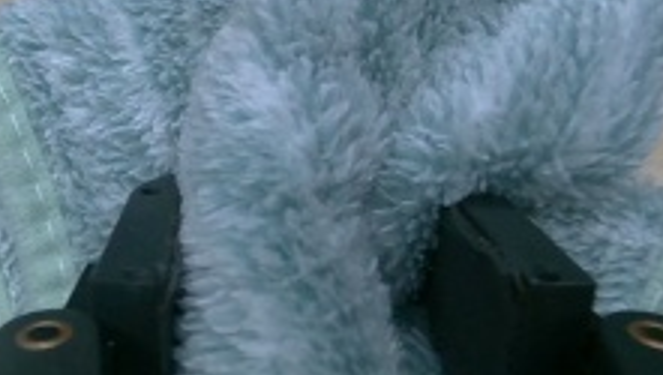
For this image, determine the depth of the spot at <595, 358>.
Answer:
Roughly 6.6 cm.
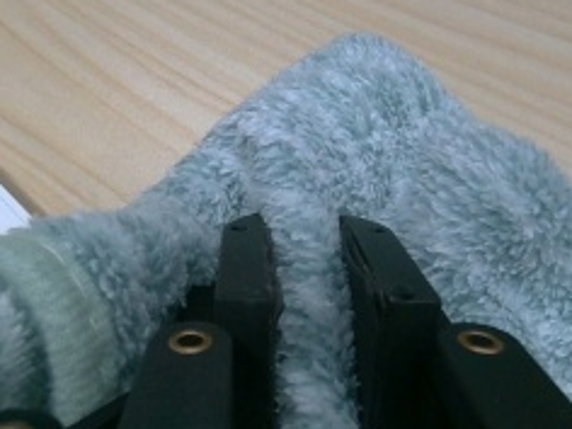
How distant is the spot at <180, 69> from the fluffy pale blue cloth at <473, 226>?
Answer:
Roughly 10.0 cm.
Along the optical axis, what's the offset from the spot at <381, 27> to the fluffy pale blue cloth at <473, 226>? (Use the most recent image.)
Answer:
Roughly -6.9 cm.
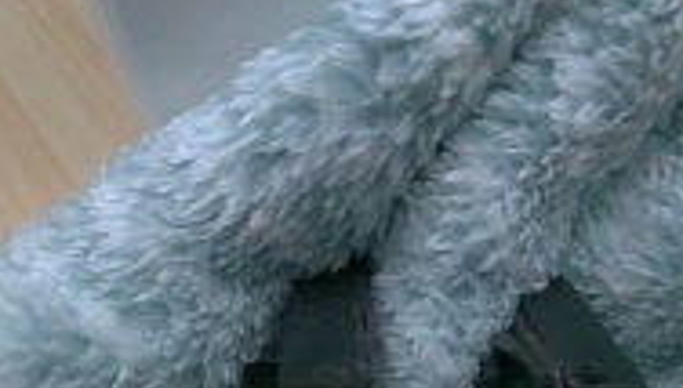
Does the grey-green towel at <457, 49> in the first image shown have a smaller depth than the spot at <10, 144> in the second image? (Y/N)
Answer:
Y.
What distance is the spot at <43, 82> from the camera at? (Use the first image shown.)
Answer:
Roughly 8.9 cm.
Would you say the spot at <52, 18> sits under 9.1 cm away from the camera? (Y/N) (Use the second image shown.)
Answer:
N.
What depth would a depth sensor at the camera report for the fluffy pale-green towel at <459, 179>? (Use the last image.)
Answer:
Roughly 8.5 cm.
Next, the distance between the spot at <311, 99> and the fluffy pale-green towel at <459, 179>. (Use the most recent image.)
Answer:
Roughly 1.8 cm.
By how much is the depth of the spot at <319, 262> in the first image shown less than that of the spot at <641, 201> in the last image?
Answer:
2.0 cm.
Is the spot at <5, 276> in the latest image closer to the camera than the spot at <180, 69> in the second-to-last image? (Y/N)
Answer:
Y.
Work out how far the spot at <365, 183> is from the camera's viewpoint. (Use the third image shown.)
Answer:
Roughly 8.3 cm.
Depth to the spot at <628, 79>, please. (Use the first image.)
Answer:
Roughly 9.2 cm.
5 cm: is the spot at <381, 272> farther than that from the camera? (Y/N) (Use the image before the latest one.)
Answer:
Y.
